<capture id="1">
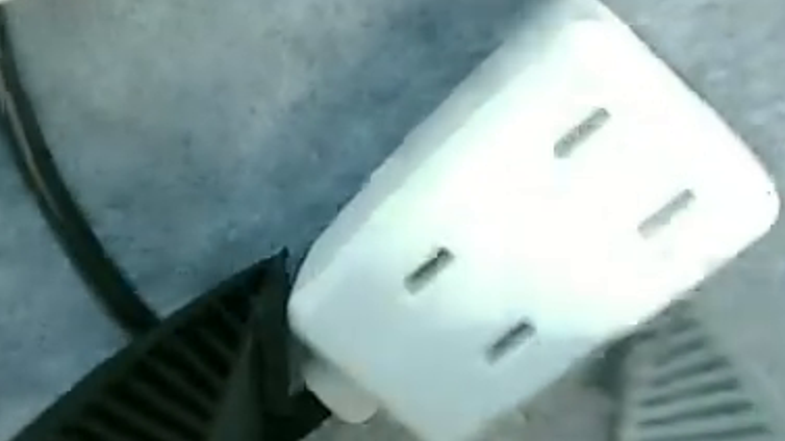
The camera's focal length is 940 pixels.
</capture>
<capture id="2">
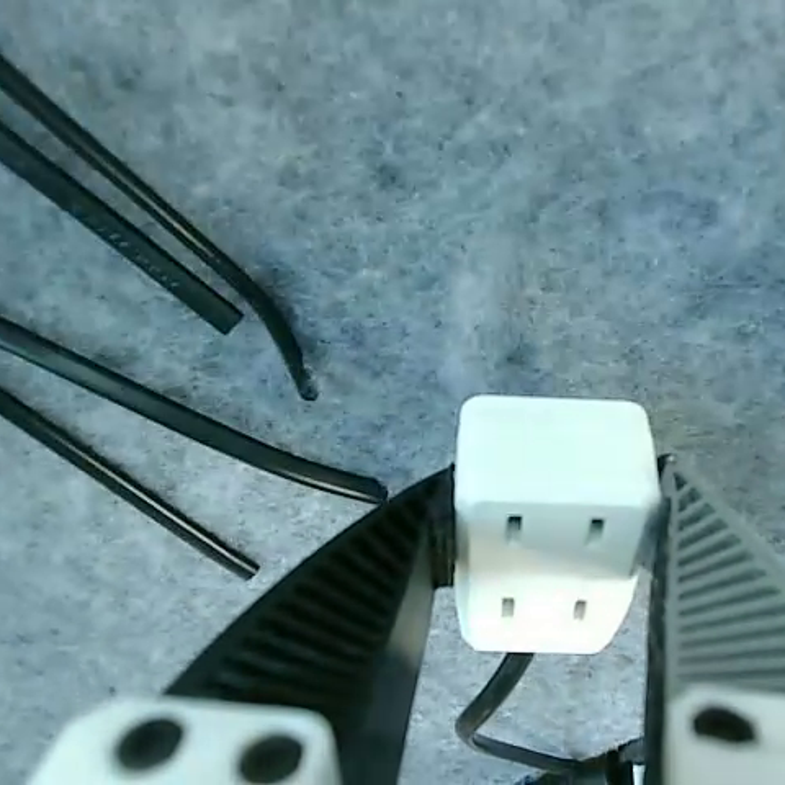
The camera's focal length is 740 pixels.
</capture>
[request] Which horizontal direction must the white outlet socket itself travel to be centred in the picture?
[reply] Left
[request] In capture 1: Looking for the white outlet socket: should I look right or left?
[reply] Right
